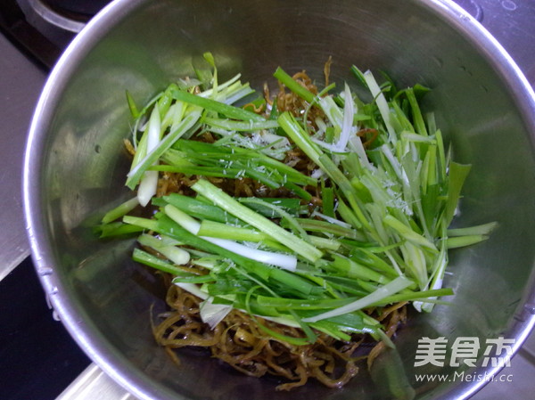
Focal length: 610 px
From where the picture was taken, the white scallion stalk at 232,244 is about 248 millimeters away.
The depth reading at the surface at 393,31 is 271 millimeters.
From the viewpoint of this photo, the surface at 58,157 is 237 millimeters away.
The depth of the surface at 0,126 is 303 millimeters.
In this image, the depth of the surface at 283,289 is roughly 249 millimeters.
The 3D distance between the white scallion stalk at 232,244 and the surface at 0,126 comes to 143 millimeters.
